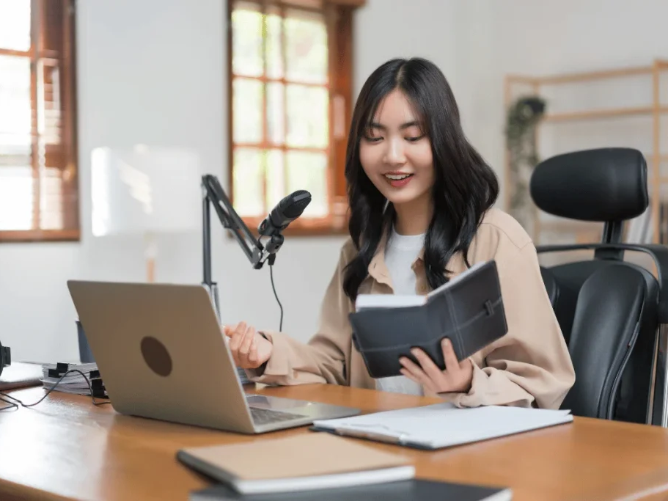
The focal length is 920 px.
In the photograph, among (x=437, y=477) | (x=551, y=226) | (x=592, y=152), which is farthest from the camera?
(x=551, y=226)

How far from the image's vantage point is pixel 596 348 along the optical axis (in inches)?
73.1

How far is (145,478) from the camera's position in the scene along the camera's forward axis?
101cm

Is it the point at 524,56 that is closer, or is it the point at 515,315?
the point at 515,315

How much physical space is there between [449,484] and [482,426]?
0.32 metres

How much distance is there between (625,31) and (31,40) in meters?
2.73

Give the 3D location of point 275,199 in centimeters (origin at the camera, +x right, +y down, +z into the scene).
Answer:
(-26, -23, 413)

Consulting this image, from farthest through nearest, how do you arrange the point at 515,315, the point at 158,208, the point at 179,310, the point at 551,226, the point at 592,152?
the point at 551,226, the point at 158,208, the point at 592,152, the point at 515,315, the point at 179,310

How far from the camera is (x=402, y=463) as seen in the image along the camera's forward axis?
37.3 inches

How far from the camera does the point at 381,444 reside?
3.84 ft

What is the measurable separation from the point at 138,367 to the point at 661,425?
1.16 meters

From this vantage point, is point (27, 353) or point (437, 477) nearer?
point (437, 477)

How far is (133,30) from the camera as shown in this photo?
3581mm

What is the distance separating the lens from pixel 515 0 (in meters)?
4.86

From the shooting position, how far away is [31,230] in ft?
10.8

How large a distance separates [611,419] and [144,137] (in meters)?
2.35

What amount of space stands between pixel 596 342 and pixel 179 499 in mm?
1170

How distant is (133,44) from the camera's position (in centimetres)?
359

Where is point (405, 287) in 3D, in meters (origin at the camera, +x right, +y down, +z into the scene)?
(0.14, 0.07, 1.82)

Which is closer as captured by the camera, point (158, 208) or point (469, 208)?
point (469, 208)

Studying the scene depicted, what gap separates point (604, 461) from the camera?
1077 mm

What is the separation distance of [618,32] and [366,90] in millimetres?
3071

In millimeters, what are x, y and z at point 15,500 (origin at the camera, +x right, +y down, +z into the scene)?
(-347, 273, 998)
